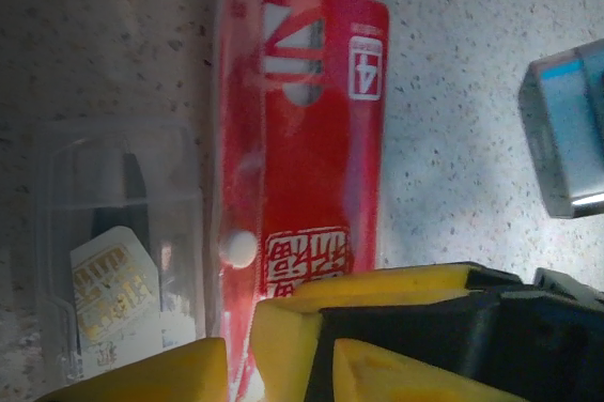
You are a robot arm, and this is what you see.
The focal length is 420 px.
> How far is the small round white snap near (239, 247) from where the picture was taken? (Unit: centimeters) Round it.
14 cm.
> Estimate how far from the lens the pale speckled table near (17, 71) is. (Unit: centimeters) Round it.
It's roughly 11 cm from the lens.
